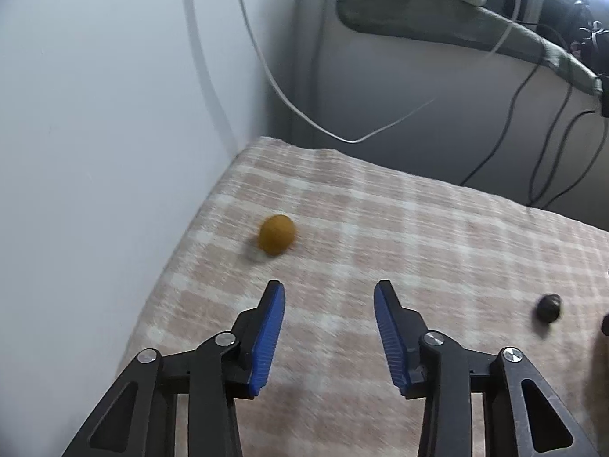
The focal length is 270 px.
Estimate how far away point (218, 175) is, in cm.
21.9
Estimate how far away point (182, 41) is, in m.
0.117
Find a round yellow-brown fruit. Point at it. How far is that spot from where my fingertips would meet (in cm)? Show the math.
Where the fingertips would meet: pixel (329, 289), depth ≈ 13.1 cm
Round yellow-brown fruit: pixel (277, 232), depth ≈ 17.3 cm
Ahead = object depth - fingertip depth = 17.3 - 13.1 = 4.2 cm
Right of the fingertips ≈ -3.4 cm
Down from the fingertips ≈ -2.6 cm
Distance = sqrt(ahead^2 + right^2 + down^2) = sqrt(4.2^2 + (-3.4)^2 + (-2.6)^2) = 6.0 cm
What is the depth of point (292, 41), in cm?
30.3
